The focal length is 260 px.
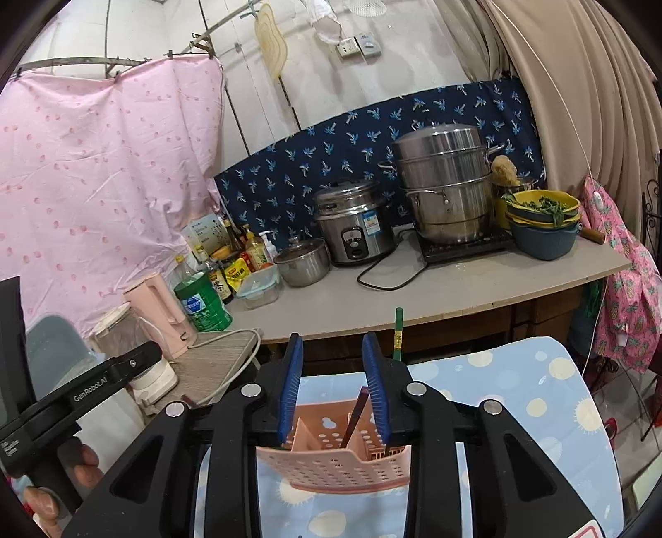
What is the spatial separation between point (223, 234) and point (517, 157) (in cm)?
131.3

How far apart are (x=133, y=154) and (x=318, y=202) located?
76.9cm

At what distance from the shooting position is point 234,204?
1.149 meters

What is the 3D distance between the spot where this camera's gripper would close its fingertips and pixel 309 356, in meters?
0.691

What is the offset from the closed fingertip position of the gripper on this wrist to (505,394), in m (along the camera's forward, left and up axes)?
(0.175, -0.270, -0.145)

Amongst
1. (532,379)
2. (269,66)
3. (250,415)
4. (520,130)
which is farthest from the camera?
(269,66)

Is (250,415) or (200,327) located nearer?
(250,415)

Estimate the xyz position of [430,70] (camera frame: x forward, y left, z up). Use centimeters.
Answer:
(77.3, -42.4, 89.8)

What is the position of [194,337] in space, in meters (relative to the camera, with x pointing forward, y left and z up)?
(0.685, 0.420, -0.181)

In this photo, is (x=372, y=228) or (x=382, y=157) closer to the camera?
(x=372, y=228)

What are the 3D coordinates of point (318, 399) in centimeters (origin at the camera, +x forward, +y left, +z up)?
(45.1, 2.6, -23.0)

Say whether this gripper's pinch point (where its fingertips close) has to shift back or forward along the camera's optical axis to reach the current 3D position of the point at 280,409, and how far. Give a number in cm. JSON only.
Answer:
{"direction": "back", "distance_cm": 5.9}

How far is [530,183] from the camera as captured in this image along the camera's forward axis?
25.05 inches

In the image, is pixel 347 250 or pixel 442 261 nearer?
pixel 442 261

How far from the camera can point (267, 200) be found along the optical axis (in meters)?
1.116

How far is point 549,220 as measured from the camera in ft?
1.422

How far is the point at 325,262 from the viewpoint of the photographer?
34.21 inches

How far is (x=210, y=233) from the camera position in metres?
1.060

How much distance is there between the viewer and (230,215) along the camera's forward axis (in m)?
1.176

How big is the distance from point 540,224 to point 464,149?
10.49 inches

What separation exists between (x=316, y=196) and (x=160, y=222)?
2.015ft

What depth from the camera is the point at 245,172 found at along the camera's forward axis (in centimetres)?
105.3

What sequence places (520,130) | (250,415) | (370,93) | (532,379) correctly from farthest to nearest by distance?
(370,93), (520,130), (532,379), (250,415)

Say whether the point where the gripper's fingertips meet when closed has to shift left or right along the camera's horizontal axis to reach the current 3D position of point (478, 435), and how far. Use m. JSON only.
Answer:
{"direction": "right", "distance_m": 0.041}

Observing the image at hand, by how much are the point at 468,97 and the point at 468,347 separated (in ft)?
3.008

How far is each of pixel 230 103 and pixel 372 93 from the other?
0.696 m

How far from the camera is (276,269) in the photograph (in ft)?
2.942
